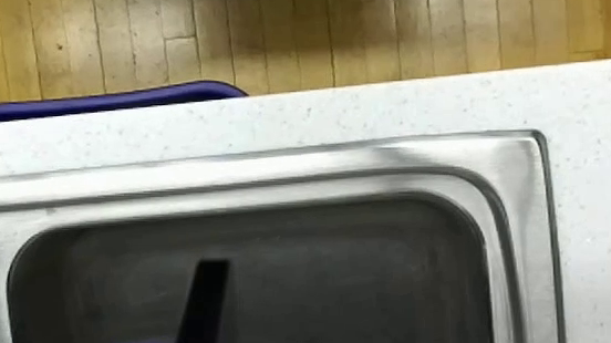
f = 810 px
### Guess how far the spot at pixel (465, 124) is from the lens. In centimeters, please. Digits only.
56.9

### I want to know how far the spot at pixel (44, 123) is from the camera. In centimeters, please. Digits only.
59.1

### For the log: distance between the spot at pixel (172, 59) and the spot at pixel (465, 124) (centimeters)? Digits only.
97.7

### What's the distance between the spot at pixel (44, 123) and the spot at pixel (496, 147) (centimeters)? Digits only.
32.5

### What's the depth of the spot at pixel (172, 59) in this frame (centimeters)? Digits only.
146.3

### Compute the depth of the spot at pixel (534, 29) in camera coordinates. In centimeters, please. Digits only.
143.2

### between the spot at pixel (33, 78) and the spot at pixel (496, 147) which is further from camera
spot at pixel (33, 78)

